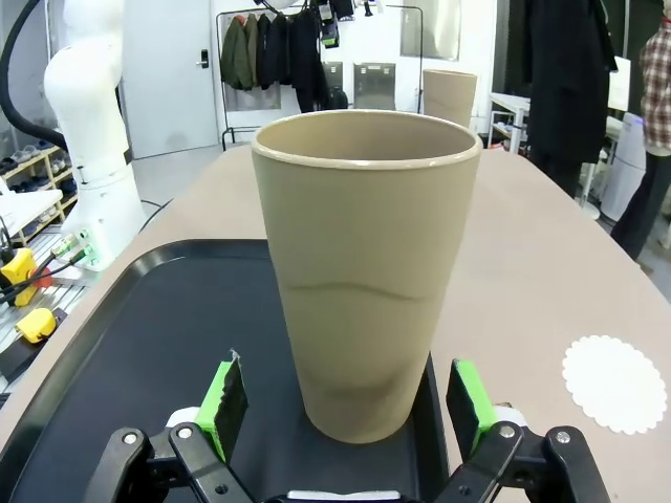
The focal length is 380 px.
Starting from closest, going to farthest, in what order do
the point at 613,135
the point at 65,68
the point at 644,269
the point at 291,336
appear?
the point at 291,336, the point at 65,68, the point at 644,269, the point at 613,135

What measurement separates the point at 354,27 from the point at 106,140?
3.411m

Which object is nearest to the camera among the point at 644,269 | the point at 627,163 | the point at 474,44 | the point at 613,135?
the point at 644,269

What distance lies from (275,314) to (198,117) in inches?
157.01

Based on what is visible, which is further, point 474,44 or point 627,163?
point 474,44

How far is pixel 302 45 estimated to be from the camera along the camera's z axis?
9.911ft

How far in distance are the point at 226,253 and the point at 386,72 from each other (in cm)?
362.2

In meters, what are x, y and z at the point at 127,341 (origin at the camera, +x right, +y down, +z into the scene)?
(-0.165, 0.060, 0.261)

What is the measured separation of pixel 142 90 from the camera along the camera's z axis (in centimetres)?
338.1

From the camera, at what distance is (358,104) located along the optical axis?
11.851ft

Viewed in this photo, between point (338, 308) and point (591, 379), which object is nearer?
point (338, 308)

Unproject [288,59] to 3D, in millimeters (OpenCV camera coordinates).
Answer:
(-461, -1881, 3120)

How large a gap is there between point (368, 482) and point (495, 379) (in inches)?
4.48

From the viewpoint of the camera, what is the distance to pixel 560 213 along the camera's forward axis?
45.9 centimetres

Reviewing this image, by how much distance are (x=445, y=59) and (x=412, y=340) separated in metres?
3.845

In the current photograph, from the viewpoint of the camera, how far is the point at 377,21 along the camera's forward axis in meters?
3.111

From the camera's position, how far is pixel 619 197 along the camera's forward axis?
224.7cm

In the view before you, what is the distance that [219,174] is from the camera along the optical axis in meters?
0.580

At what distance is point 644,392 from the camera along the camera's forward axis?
207 mm

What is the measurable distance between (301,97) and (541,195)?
3213 millimetres

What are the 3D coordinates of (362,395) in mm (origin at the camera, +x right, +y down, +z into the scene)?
(11, 60, 167)

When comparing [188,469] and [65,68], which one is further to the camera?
[65,68]

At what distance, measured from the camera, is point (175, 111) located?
11.728 ft
